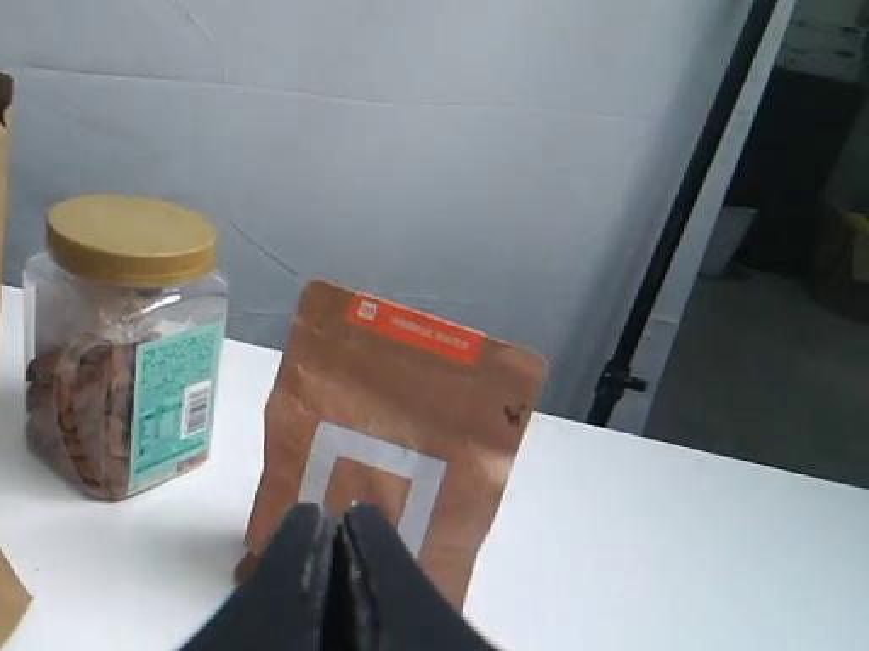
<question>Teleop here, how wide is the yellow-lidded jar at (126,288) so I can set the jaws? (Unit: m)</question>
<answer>0.118 m</answer>
